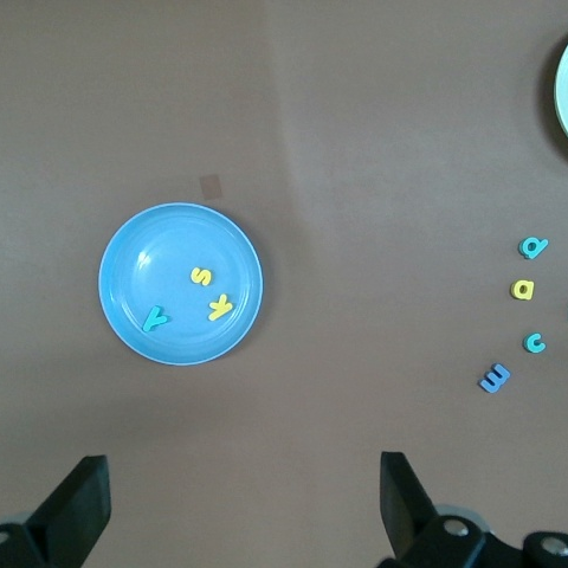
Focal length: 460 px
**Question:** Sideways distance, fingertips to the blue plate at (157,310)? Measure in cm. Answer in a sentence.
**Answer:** Taken left-right from the claw, the blue plate at (157,310) is located 13.8 cm left.

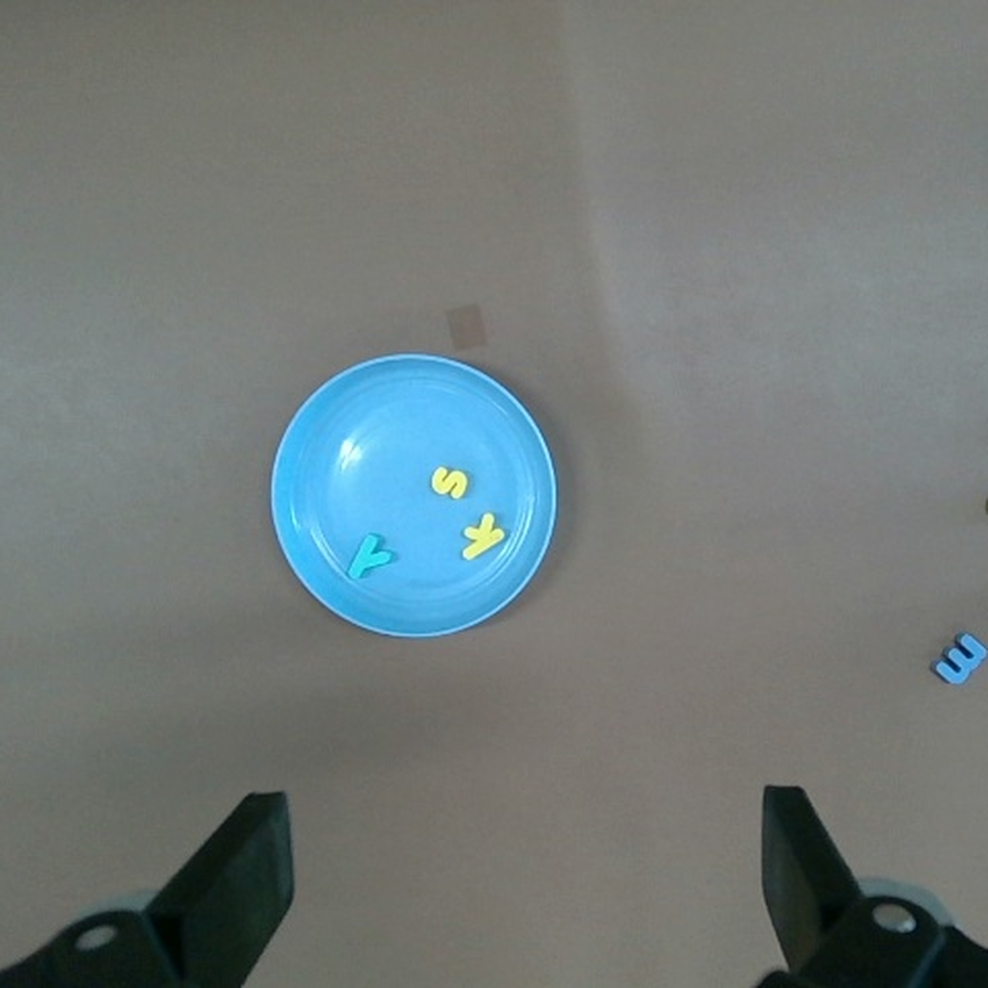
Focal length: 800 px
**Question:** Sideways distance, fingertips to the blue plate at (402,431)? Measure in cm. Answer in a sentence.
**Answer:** Taken left-right from the claw, the blue plate at (402,431) is located 11.8 cm left.

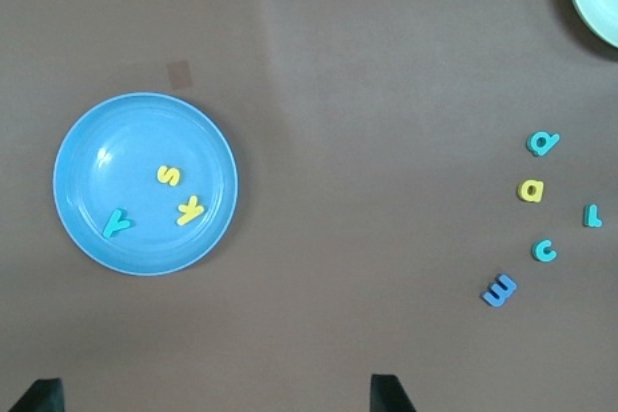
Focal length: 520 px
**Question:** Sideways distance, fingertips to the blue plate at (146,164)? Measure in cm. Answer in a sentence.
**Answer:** Taken left-right from the claw, the blue plate at (146,164) is located 10.8 cm left.

